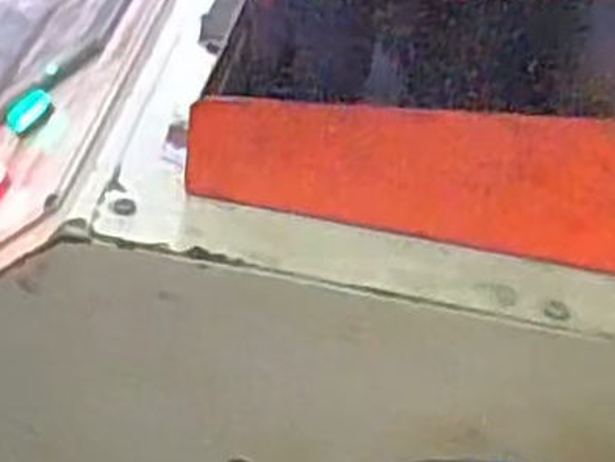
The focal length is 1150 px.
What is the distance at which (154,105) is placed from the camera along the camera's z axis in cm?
58.2

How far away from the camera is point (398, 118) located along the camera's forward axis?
480 mm

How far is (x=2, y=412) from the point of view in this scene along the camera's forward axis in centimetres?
57.4

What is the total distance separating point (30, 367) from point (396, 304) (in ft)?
0.62

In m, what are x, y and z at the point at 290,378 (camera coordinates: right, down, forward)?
(-0.008, 0.067, 0.525)

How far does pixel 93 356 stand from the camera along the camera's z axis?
0.54m

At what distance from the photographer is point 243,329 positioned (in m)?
0.51

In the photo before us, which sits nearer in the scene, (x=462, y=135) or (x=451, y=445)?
(x=462, y=135)

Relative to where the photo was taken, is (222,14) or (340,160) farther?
(222,14)

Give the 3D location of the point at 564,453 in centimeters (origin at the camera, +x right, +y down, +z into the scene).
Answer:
(11.2, 9.8, 52.0)

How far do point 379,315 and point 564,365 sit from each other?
0.259ft

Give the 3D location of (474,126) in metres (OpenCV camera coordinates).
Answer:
(0.067, -0.043, 0.477)

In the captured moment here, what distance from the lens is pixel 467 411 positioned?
1.695 ft

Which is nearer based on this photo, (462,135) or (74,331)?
(462,135)

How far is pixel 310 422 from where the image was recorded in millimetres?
539

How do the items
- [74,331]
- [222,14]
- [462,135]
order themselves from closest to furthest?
[462,135] < [74,331] < [222,14]

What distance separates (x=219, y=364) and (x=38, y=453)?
0.13 meters

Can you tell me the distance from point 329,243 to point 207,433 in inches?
4.77

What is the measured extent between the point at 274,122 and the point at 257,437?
15.9 centimetres

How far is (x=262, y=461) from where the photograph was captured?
0.56 m

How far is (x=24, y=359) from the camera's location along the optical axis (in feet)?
1.79

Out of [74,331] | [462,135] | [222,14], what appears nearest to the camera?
[462,135]

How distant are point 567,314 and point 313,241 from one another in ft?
0.36
